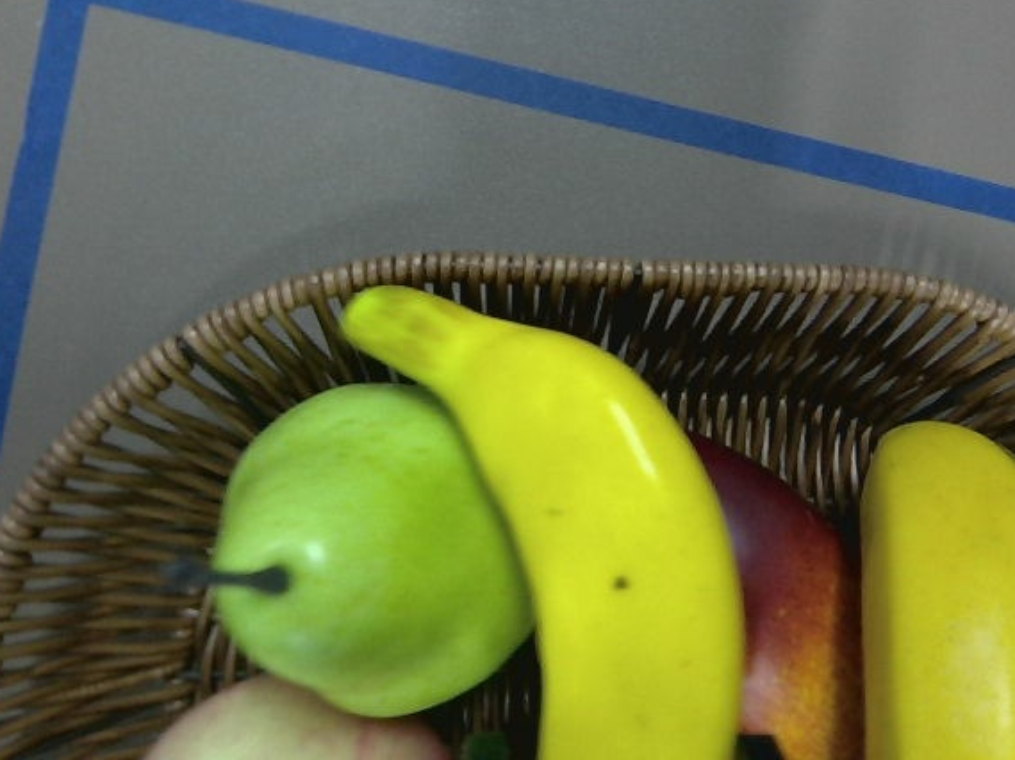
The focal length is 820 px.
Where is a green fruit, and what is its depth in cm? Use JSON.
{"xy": [357, 500], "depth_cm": 15.4}
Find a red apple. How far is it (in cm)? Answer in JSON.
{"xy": [798, 562], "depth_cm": 17.0}
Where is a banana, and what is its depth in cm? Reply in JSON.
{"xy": [976, 660], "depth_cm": 14.5}
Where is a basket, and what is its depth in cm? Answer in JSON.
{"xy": [782, 359], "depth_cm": 21.8}
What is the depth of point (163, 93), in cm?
21.4
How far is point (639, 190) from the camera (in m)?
0.232
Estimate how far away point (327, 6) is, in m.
0.218
